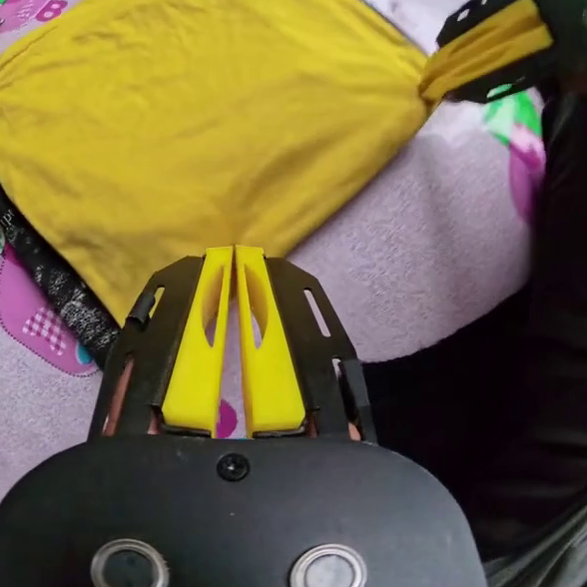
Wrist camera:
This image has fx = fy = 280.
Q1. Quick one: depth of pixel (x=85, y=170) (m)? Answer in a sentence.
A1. The camera sees pixel (x=85, y=170) at a depth of 0.158 m.

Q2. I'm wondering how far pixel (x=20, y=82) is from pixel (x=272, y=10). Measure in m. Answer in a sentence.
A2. Taking depth into account, pixel (x=272, y=10) and pixel (x=20, y=82) are 0.267 m apart.

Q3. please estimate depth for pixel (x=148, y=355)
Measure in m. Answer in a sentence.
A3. The distance from the camera to pixel (x=148, y=355) is 0.071 m.

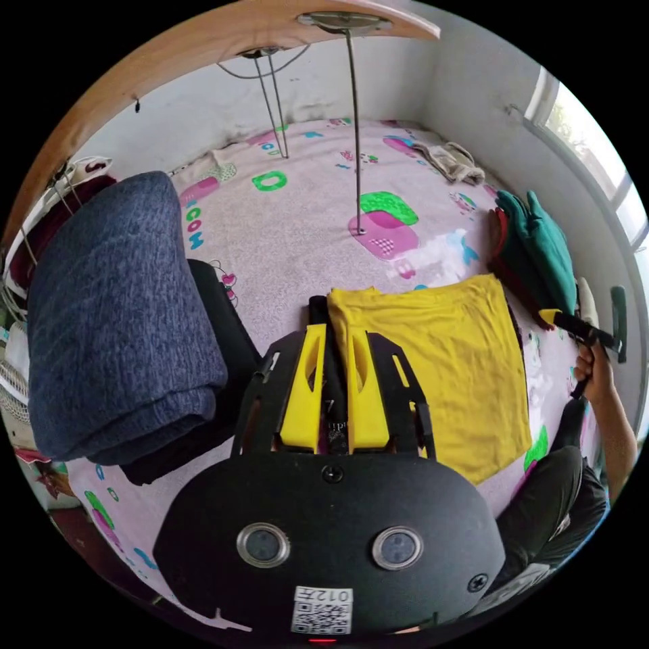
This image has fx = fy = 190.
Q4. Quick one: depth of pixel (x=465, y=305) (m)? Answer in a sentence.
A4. The camera sees pixel (x=465, y=305) at a depth of 0.322 m.

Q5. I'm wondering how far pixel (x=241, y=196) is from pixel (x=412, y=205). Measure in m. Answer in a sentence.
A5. Taking depth into account, pixel (x=412, y=205) and pixel (x=241, y=196) are 0.461 m apart.

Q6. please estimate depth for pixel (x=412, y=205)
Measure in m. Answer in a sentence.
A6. The distance from the camera to pixel (x=412, y=205) is 0.429 m.

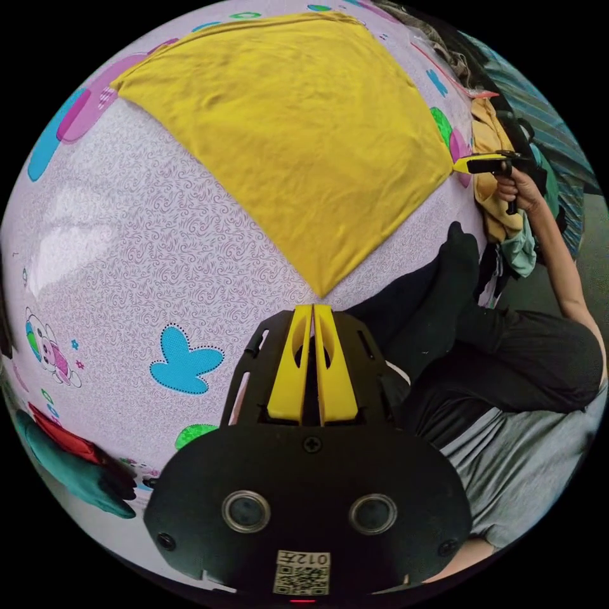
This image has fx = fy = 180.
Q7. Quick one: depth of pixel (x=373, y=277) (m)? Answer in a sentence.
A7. The camera sees pixel (x=373, y=277) at a depth of 0.243 m.

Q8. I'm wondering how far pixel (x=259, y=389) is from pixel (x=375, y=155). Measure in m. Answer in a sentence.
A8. Taking depth into account, pixel (x=375, y=155) and pixel (x=259, y=389) are 0.240 m apart.

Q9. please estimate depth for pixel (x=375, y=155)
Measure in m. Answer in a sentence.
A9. The distance from the camera to pixel (x=375, y=155) is 0.146 m.

